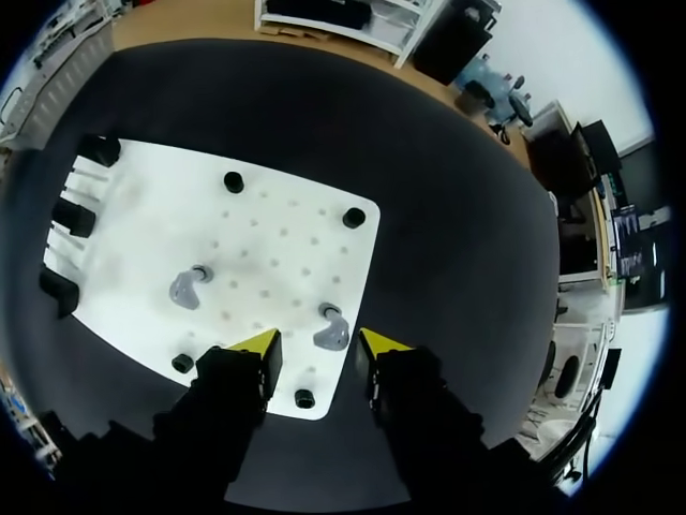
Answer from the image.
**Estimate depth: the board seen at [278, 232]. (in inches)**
5.5

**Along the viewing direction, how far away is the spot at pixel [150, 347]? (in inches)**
4.3

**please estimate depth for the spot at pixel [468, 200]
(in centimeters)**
19.0

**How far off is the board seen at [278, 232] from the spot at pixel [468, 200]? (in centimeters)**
18.2

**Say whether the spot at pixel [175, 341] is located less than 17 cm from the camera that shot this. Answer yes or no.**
Yes.

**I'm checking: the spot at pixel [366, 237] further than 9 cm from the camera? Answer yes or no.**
Yes.

